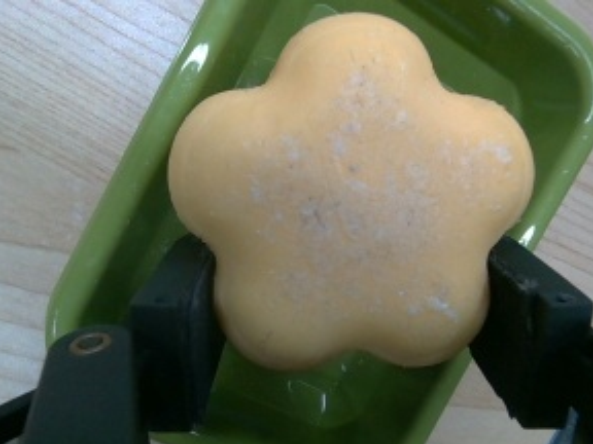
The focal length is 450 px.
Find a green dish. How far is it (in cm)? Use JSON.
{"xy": [324, 428], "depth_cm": 12.9}
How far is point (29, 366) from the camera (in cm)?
12.6
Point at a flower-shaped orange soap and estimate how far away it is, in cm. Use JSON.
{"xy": [351, 171], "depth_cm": 6.8}
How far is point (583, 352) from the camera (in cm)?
6.9
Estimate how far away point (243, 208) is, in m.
0.070
